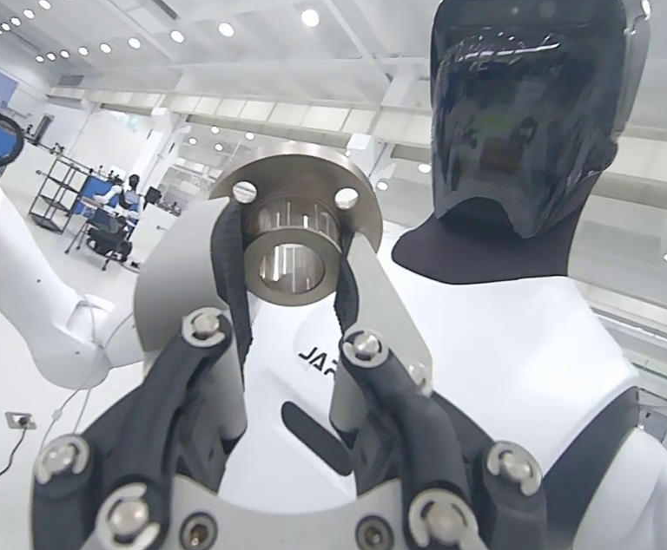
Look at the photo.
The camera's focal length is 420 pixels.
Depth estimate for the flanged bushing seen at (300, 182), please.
12.2 cm
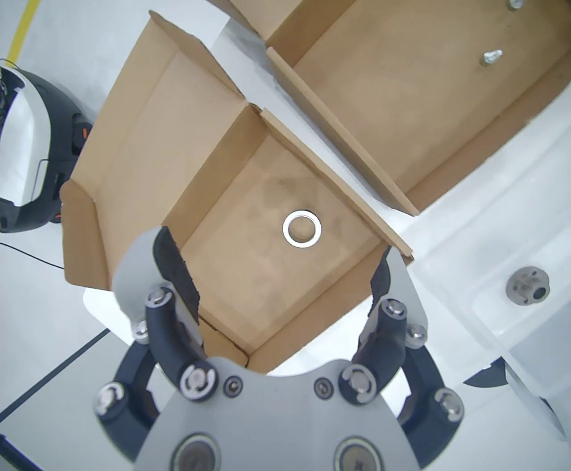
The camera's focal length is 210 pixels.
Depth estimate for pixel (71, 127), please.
87.6 cm
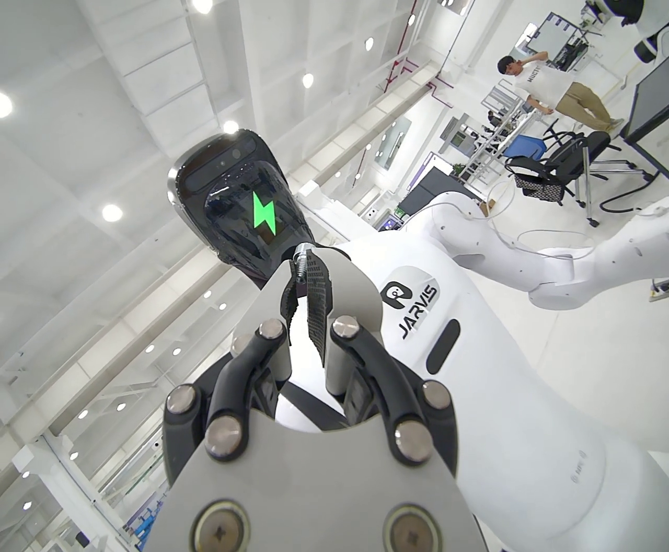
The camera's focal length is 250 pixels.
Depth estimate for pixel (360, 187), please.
635.7 cm
